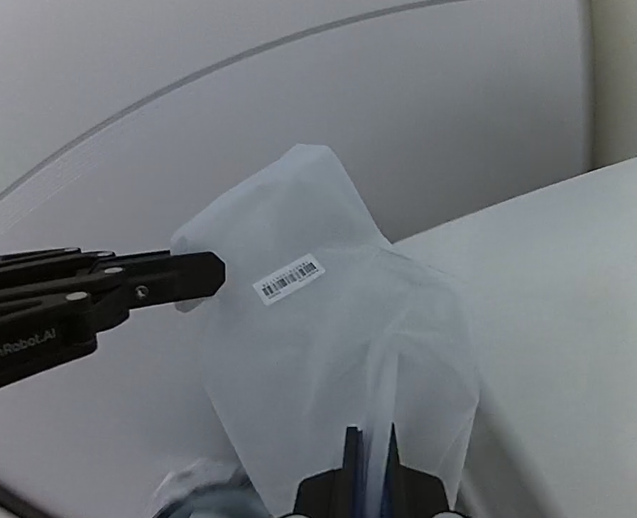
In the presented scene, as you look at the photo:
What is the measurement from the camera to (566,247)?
27.3 cm

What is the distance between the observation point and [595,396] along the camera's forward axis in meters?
0.193

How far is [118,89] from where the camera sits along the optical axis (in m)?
0.250

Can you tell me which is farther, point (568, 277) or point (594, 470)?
point (568, 277)

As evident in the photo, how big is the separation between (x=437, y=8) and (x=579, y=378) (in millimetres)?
267

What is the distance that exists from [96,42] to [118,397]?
0.343m

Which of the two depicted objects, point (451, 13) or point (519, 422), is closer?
point (519, 422)

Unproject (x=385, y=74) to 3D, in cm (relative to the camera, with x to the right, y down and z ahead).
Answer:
(4.4, -13.3, 29.0)

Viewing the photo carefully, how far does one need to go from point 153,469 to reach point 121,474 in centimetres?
4.8

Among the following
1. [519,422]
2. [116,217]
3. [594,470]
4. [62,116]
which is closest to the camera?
[594,470]

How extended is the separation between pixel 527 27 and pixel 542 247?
0.188m

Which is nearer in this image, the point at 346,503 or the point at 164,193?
the point at 346,503

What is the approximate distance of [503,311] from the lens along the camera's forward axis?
253mm

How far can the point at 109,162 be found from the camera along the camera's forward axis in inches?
10.80

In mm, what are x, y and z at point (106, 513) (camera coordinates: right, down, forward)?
(-326, 350, 505)

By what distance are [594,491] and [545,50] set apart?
336mm

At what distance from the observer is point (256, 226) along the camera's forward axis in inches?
8.09

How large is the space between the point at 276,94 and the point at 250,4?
0.066 metres

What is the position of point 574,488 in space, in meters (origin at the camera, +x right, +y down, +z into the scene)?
(0.124, 0.108, 0.163)

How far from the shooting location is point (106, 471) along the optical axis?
0.462 meters

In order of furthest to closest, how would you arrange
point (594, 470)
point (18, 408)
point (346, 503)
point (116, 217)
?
point (18, 408) → point (116, 217) → point (594, 470) → point (346, 503)

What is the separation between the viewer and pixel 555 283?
255mm

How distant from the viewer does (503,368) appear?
0.740ft
